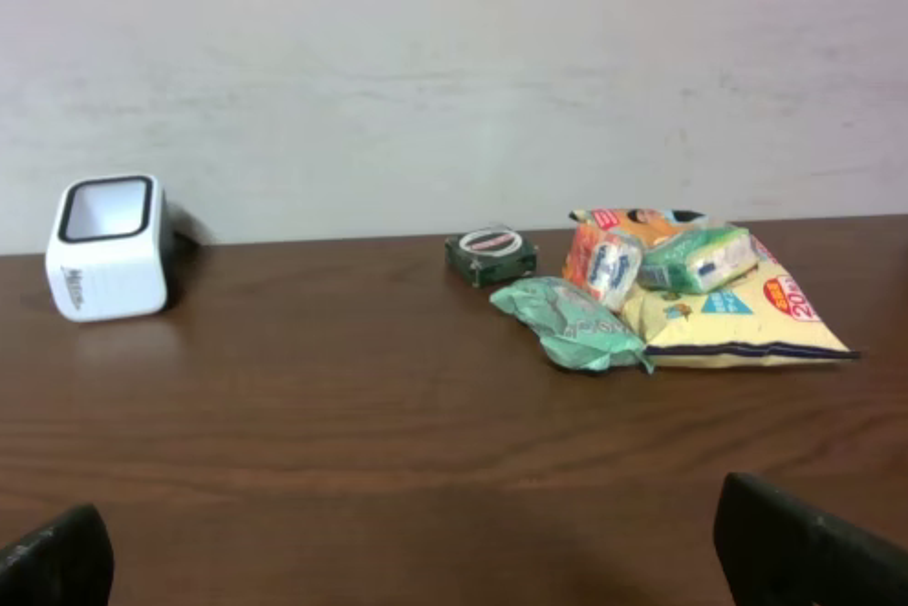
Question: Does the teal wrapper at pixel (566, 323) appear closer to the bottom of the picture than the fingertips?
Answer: No

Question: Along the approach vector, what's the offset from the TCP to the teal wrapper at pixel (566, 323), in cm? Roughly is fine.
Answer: 30 centimeters

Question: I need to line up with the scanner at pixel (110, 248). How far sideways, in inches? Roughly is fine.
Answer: 9 inches to the left

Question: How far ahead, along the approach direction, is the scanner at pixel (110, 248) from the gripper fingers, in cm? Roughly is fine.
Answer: 37 centimeters

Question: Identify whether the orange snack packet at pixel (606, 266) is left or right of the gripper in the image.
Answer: Right

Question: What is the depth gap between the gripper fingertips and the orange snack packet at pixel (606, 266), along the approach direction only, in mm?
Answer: 339 millimeters

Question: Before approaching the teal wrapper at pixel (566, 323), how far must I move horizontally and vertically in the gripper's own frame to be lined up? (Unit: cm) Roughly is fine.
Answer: 11 centimeters to the right, 9 centimeters down

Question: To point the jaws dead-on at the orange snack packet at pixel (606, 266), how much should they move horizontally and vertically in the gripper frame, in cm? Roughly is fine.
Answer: 15 centimeters to the right, 7 centimeters down

